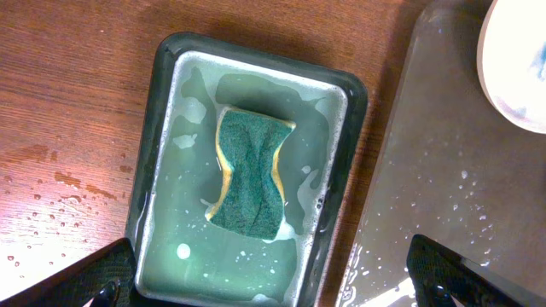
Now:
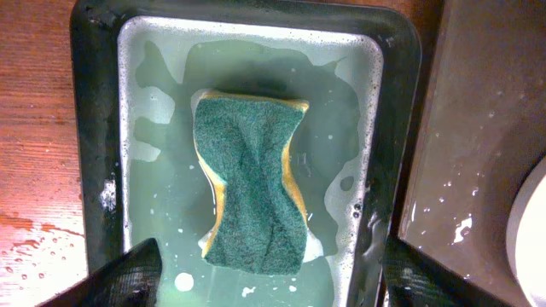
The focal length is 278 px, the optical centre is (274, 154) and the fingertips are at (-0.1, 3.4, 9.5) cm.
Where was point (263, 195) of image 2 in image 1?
[257, 181]
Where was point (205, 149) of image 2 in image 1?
[224, 143]
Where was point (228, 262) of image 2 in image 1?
[226, 225]
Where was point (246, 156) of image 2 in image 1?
[251, 152]
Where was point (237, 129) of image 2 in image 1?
[247, 133]
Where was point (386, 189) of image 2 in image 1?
[340, 191]
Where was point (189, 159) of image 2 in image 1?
[208, 150]
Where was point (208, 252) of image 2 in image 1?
[213, 216]
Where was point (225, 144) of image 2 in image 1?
[239, 142]
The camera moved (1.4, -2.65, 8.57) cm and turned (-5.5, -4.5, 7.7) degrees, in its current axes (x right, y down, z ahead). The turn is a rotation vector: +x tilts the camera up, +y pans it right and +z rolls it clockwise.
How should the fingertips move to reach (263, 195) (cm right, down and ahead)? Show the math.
Match in image 1: (257, 181)
Lens distortion: small
Corrected for the turn = (257, 181) rotated by (5.5, 4.5, -7.7) degrees = (281, 155)
Parallax in y = 155 - 195 = -40 px
Pixels from centre = 155 - 154 = 1 px
Depth = (focal length * move down - pixels from centre * move ahead) / parallax = (278 * (-2.65) - 1 * 8.57) / (-40) = (-736.7 - 8.57) / (-40) = -745.27 / (-40) = 18.6 cm
Right of the camera = (x - centre x) * depth / focal length = (263 - 274) * 18.6 / 278 = -0.7 cm
Down from the camera = (y - centre y) * depth / focal length = (195 - 154) * 18.6 / 278 = 2.7 cm
From the fingertips = (right, down, depth) - fingertips = (-0.7, 2.7, 18.6) - (-0.1, 3.4, 9.5) = (-0.6, -0.7, 9.1) cm
Is that point where the fingertips would close? no
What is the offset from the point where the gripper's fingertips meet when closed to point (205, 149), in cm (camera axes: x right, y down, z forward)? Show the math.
Match in image 1: (224, 143)
Lens distortion: small
Corrected for the turn = (224, 143) rotated by (5.5, 4.5, -7.7) degrees = (243, 122)
Parallax in x = 243 - 205 = 38 px
Pixels from centre = 243 - 274 = -31 px
Depth = (focal length * move right - pixels from centre * move ahead) / parallax = (278 * 1.4 - (-31) * 8.57) / 38 = (389.2 - (-265.67)) / 38 = 654.87 / 38 = 17.2 cm
Right of the camera = (x - centre x) * depth / focal length = (205 - 274) * 17.2 / 278 = -4.3 cm
Down from the camera = (y - centre y) * depth / focal length = (149 - 154) * 17.2 / 278 = -0.3 cm
From the fingertips = (right, down, depth) - fingertips = (-4.3, -0.3, 17.2) - (-0.1, 3.4, 9.5) = (-4.2, -3.7, 7.7) cm
Is that point where the fingertips would close? no
